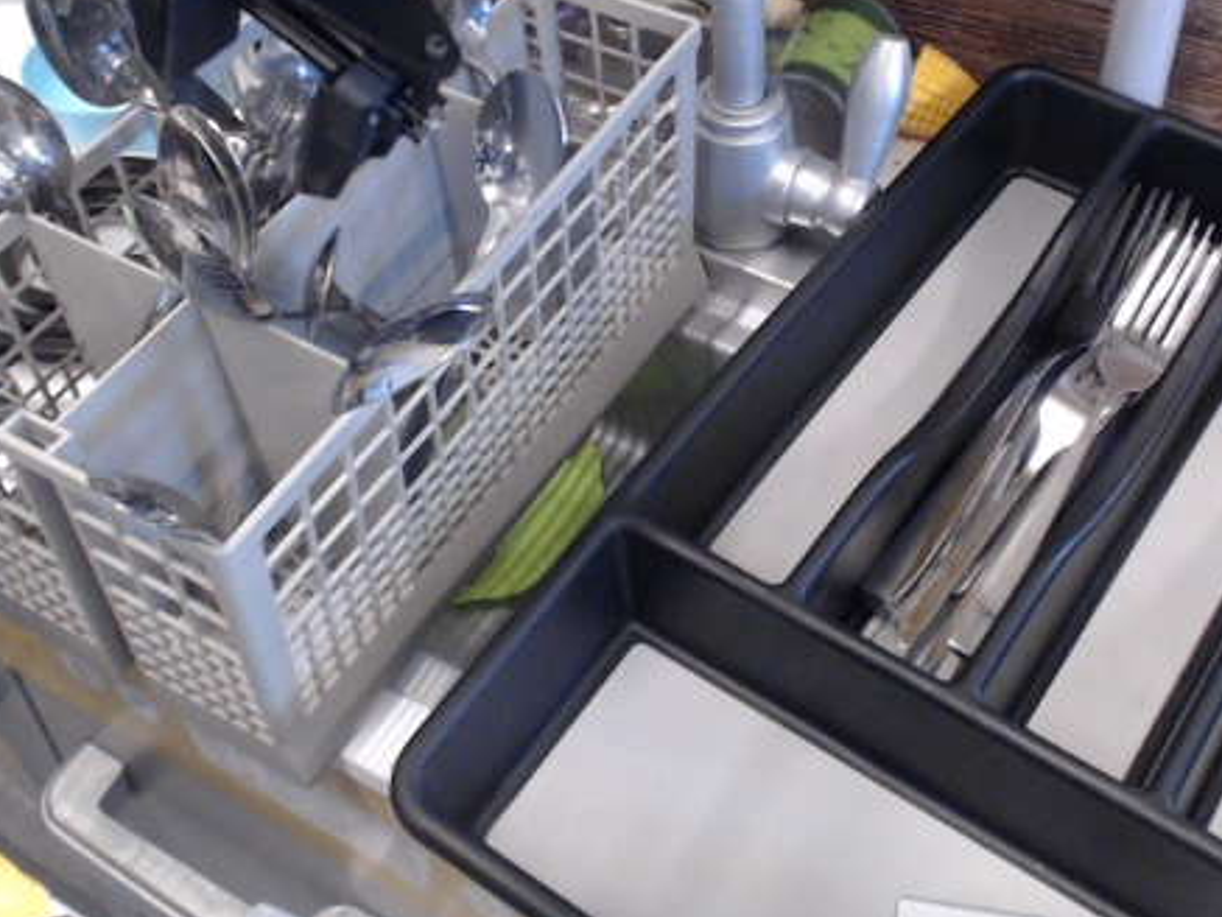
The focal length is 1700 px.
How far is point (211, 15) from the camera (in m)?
0.448
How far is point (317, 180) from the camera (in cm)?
43.2
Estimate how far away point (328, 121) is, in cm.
41.2
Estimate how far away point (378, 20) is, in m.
0.396
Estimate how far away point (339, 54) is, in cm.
41.0
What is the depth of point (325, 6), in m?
0.393
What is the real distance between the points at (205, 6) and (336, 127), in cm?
6.3
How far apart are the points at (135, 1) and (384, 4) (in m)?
0.076
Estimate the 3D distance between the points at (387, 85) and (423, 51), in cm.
1.7
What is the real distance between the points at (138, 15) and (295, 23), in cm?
5.0
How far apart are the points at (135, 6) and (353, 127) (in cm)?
7.2
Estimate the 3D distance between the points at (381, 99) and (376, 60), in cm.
1.0
